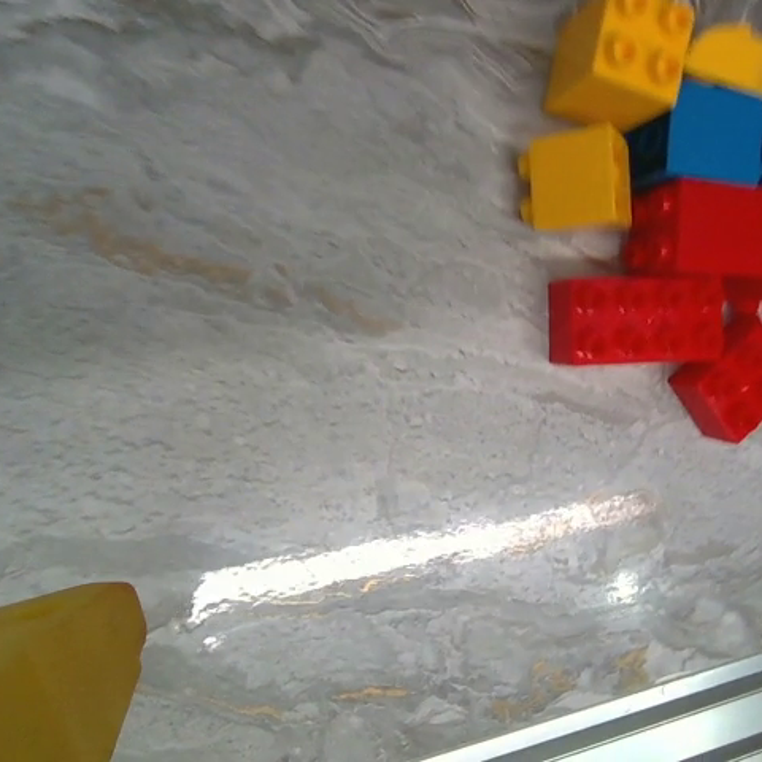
What direction should the gripper shift laterally to get closer to the yellow brick at (619, 51)?
=> right
Say left or right: where is the gripper relative to the blue brick at (708, 138) in the picture?
=> left
Considering only vertical motion in the image, which direction moves the gripper away from the yellow brick at (619, 51)?
=> down
